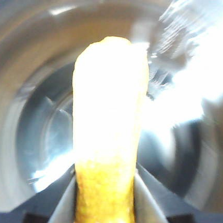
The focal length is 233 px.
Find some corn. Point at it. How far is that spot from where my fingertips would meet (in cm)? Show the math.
Where the fingertips would meet: pixel (104, 168), depth ≈ 13.4 cm
Corn: pixel (108, 134), depth ≈ 10.3 cm
Ahead = object depth - fingertip depth = 10.3 - 13.4 = -3.1 cm
Right of the fingertips ≈ 0.2 cm
Down from the fingertips ≈ -2.1 cm
Total distance = √(ahead² + right² + down²) = √((-3.1)² + 0.2² + (-2.1)²) = 3.7 cm
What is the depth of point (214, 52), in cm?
20.7
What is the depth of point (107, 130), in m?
0.103
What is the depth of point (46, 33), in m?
0.210
